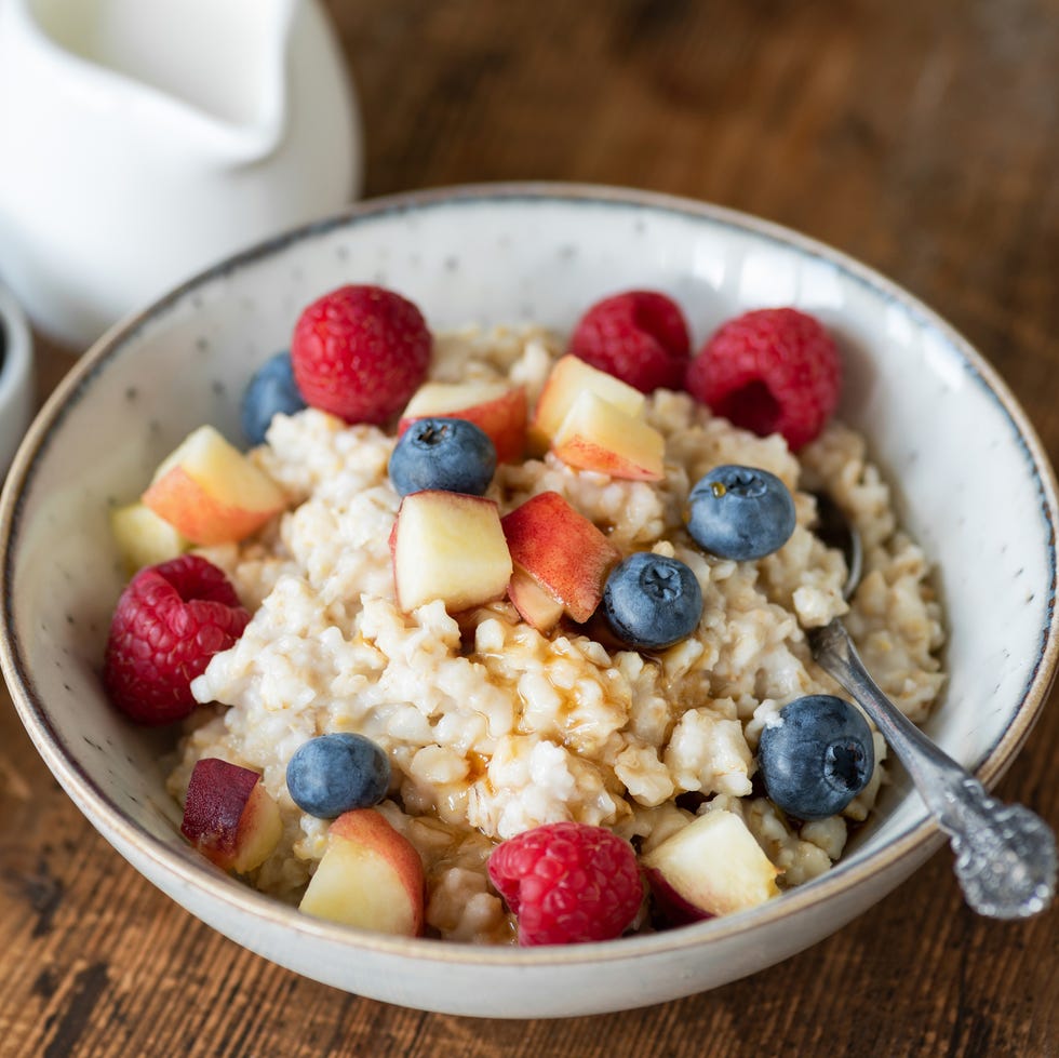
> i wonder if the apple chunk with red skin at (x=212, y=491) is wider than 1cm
yes
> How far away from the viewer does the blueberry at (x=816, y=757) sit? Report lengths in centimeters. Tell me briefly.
The blueberry at (x=816, y=757) lies at roughly 28.0cm from the camera.
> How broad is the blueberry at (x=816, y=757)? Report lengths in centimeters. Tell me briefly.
The blueberry at (x=816, y=757) measures 1.7cm across.
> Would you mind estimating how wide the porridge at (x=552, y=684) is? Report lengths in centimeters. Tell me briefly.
The porridge at (x=552, y=684) measures 11.3cm across.
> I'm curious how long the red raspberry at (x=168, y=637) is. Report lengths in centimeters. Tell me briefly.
The span of the red raspberry at (x=168, y=637) along its longest direction is 2.7cm.
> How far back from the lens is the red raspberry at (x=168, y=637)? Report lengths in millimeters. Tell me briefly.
Relative to the camera, the red raspberry at (x=168, y=637) sits at a depth of 297mm.
